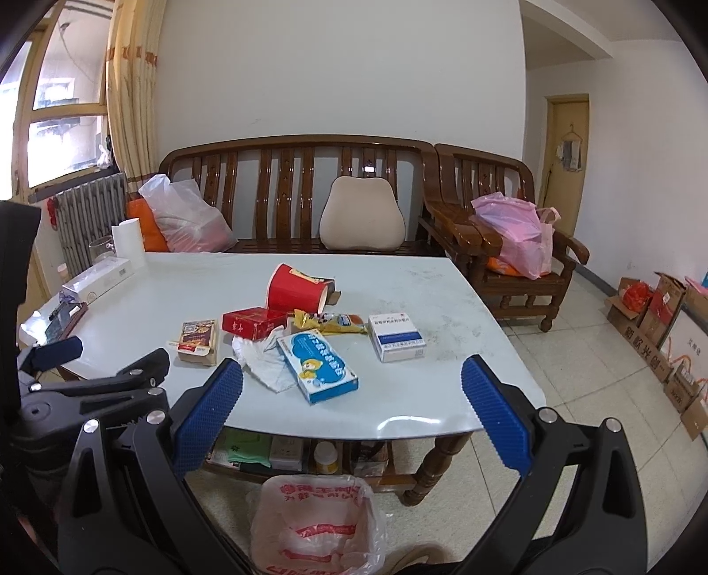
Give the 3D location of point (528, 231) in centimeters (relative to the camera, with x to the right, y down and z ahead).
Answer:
(71.8, -21.7, 94.6)

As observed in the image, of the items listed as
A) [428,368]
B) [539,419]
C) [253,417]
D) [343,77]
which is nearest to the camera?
[539,419]

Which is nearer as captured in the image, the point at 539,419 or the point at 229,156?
the point at 539,419

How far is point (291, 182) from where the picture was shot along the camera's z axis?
1.404 m

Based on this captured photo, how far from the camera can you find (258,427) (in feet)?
0.827

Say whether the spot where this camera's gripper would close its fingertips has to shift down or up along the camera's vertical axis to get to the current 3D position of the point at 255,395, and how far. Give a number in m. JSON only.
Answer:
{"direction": "down", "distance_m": 0.093}

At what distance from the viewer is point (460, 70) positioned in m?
1.179

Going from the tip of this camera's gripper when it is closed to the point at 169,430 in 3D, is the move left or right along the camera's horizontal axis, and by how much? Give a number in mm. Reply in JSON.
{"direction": "left", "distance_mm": 57}

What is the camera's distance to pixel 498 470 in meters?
0.607

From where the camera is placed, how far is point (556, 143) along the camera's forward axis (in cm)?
223.9

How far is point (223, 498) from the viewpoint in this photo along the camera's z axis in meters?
0.508

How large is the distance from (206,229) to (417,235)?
1127mm

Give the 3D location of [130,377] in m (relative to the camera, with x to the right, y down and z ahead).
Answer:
(-0.106, 0.045, 0.091)

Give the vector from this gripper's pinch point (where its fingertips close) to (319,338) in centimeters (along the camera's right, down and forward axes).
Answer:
(-4.7, 3.6, 22.6)

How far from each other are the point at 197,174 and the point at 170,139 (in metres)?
0.360

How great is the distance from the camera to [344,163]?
55.56 inches

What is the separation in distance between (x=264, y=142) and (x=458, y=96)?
1.178 meters

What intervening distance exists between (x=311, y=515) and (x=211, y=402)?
634 millimetres

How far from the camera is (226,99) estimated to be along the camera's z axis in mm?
1216

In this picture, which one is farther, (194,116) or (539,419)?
(194,116)

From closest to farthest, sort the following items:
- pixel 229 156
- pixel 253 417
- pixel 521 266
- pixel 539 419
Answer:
pixel 539 419 → pixel 253 417 → pixel 521 266 → pixel 229 156

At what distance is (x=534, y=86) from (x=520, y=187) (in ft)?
7.891

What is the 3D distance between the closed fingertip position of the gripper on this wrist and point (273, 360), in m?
0.222

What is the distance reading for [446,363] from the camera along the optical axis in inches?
13.49

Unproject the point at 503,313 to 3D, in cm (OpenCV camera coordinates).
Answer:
(72.0, 14.3, 117.3)

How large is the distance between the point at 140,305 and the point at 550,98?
12.735 ft

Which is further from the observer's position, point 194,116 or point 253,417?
point 194,116
